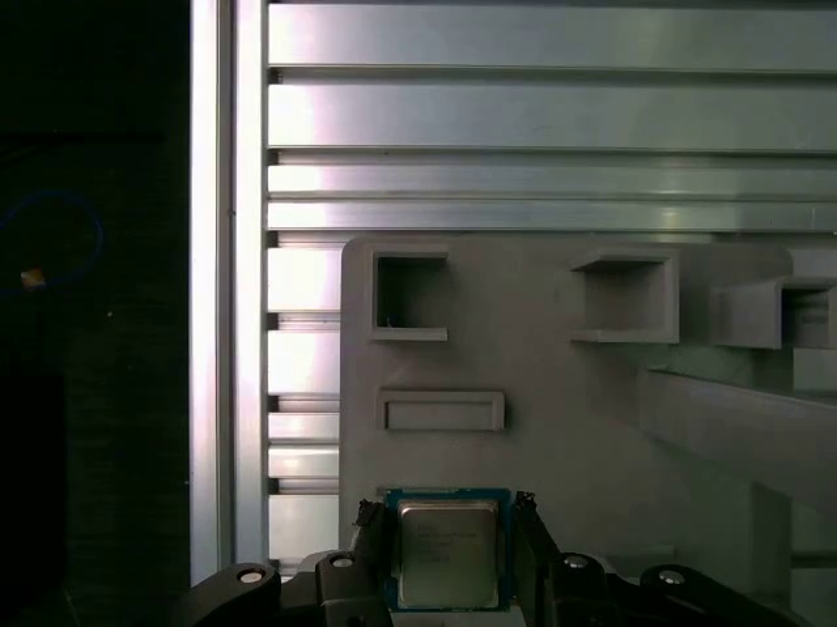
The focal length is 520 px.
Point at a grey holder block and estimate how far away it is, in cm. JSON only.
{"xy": [632, 284], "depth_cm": 23.9}
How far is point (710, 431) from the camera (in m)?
0.191
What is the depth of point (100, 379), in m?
1.099
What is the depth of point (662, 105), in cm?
25.4
